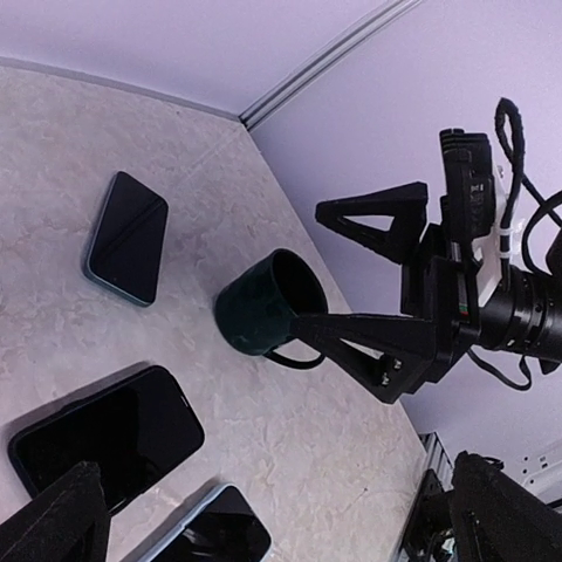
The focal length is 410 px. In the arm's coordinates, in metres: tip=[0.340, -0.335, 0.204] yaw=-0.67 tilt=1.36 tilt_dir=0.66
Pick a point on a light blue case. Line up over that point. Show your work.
Light blue case: at (216, 492)
Going straight down, the gripper lands at: (34, 530)
Offset right in the image ≈ 0.134 m
Offset up in the image ≈ 0.066 m
Image right, in the arm's axes = (cos(yaw), sin(yaw)) = (cos(-0.67), sin(-0.67)) = (0.784, -0.621)
Image up, in the arm's axes = (-sin(yaw), cos(yaw)) = (0.621, 0.784)
Move = offset right × image right + offset up × image up = 0.134 × (0.784, -0.621) + 0.066 × (0.621, 0.784) = (0.146, -0.031) m
Goal = tip + move = (0.340, -0.335) + (0.146, -0.031) = (0.486, -0.366) m
Length of the move = √(0.146² + (-0.031)²) = 0.149 m
Lined up before the move (within 0.02 m)? 0.149 ≥ 0.02, so no
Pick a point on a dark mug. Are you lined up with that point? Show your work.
Dark mug: at (265, 327)
Going straight down, the gripper lands at: (34, 530)
Offset right in the image ≈ 0.146 m
Offset up in the image ≈ 0.220 m
Image right, in the arm's axes = (cos(yaw), sin(yaw)) = (cos(-0.67), sin(-0.67)) = (0.784, -0.621)
Image up, in the arm's axes = (-sin(yaw), cos(yaw)) = (0.621, 0.784)
Move = offset right × image right + offset up × image up = 0.146 × (0.784, -0.621) + 0.220 × (0.621, 0.784) = (0.251, 0.082) m
Goal = tip + move = (0.340, -0.335) + (0.251, 0.082) = (0.591, -0.253) m
Length of the move = √(0.251² + 0.082²) = 0.264 m
Lined up (within 0.02 m)? 0.264 ≥ 0.02, so no
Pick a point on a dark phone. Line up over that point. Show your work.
Dark phone: at (137, 427)
Going straight down, the gripper lands at: (34, 530)
Offset right in the image ≈ 0.054 m
Offset up in the image ≈ 0.093 m
Image right, in the arm's axes = (cos(yaw), sin(yaw)) = (cos(-0.67), sin(-0.67)) = (0.784, -0.621)
Image up, in the arm's axes = (-sin(yaw), cos(yaw)) = (0.621, 0.784)
Move = offset right × image right + offset up × image up = 0.054 × (0.784, -0.621) + 0.093 × (0.621, 0.784) = (0.100, 0.039) m
Goal = tip + move = (0.340, -0.335) + (0.100, 0.039) = (0.440, -0.296) m
Length of the move = √(0.100² + 0.039²) = 0.107 m
Lined up before the move (within 0.02 m)? 0.107 ≥ 0.02, so no
